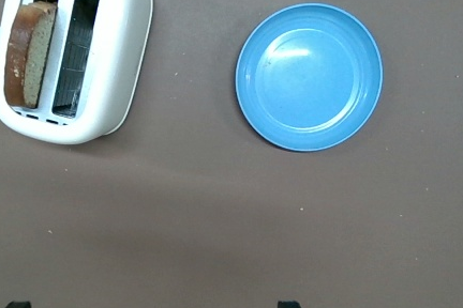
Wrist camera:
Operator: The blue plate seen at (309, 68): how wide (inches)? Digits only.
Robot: 7.7
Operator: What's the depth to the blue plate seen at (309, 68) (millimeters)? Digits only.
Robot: 571
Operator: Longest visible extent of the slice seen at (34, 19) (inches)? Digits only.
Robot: 4.1
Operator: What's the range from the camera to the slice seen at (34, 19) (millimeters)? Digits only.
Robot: 388
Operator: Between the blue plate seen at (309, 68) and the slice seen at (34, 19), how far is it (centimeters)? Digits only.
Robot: 36.3
